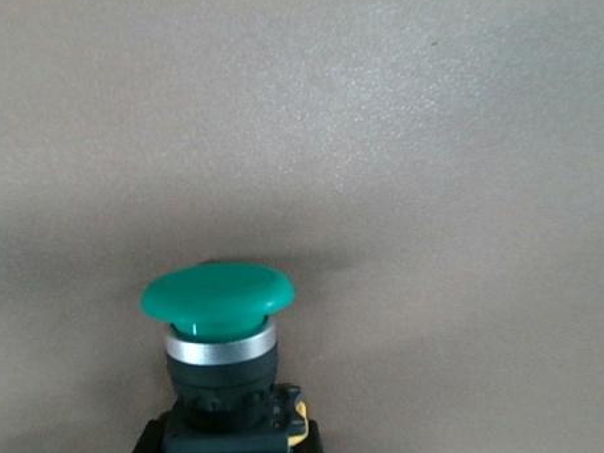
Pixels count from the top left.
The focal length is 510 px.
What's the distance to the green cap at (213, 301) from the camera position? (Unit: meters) 0.127 meters
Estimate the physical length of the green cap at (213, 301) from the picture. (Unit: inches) 1.5 inches
